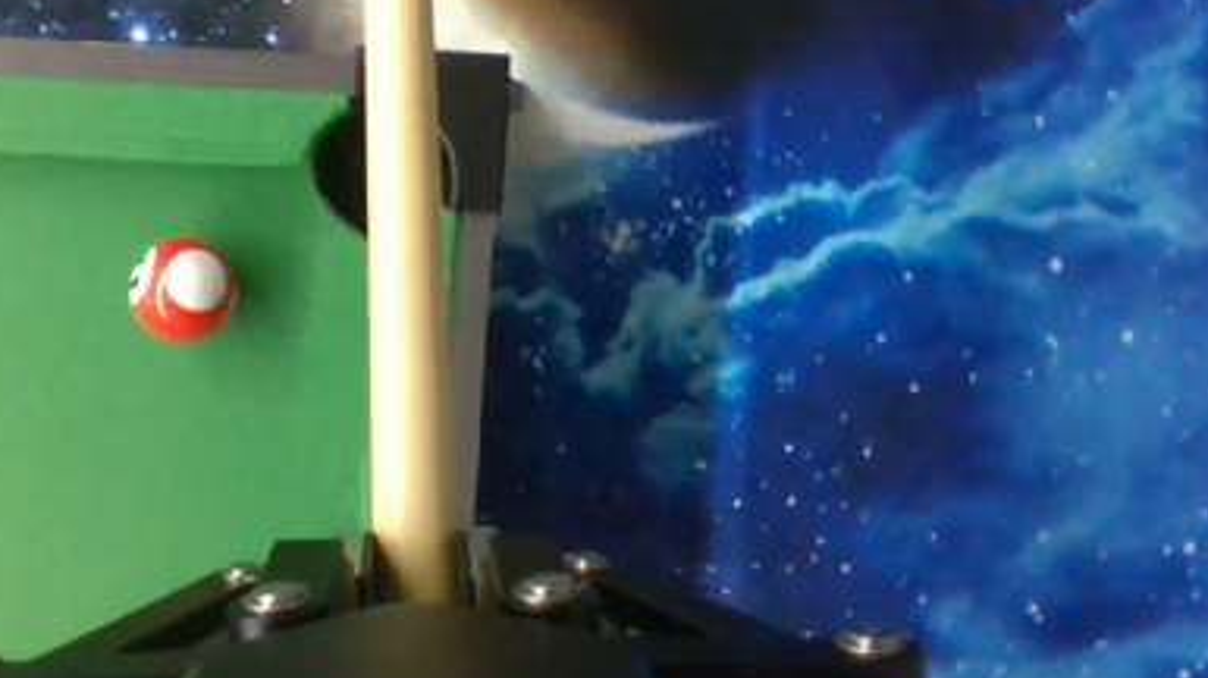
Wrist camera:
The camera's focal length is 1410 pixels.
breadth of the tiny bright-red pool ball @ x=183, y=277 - 2.4 centimeters
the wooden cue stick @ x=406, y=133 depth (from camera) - 18.3 centimeters
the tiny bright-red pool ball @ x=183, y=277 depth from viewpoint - 33.1 centimeters
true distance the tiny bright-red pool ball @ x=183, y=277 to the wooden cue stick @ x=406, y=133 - 16.1 centimeters
